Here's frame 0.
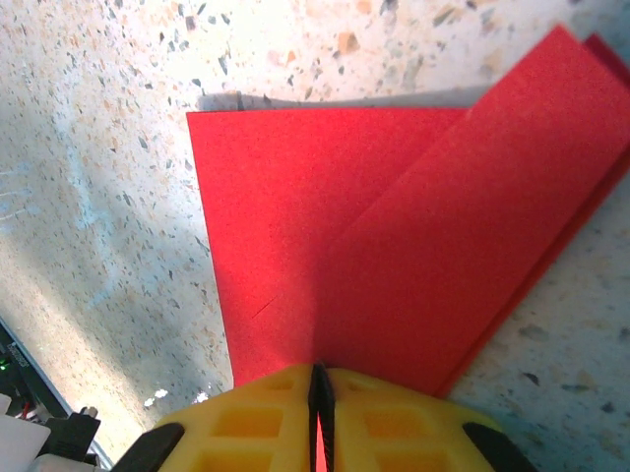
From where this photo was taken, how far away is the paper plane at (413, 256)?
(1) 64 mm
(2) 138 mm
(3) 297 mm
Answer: 1
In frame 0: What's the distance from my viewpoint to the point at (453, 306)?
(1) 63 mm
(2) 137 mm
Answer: 1
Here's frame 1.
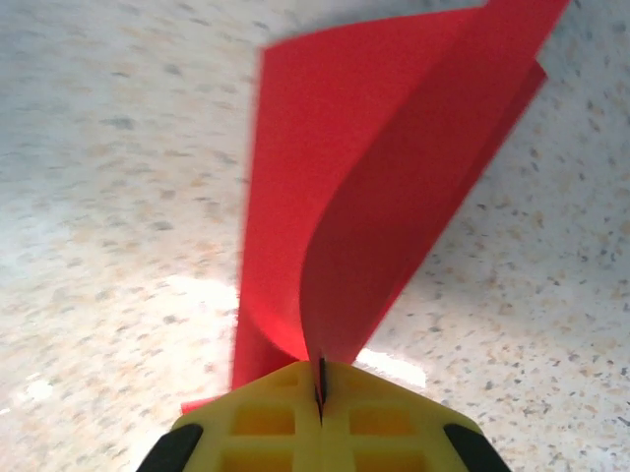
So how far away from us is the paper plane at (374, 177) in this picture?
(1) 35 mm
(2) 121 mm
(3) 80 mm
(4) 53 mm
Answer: 2
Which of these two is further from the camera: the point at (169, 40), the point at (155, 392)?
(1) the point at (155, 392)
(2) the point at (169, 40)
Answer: 1
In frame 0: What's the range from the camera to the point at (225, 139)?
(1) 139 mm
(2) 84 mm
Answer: 2
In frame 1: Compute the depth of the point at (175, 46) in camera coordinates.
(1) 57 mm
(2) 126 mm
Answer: 2
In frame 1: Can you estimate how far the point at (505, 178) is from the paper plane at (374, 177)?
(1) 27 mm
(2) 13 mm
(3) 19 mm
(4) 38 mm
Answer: 4
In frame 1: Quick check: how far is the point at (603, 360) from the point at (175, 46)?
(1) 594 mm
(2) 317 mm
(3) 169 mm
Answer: 3
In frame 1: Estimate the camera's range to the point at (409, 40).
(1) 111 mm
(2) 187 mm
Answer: 1
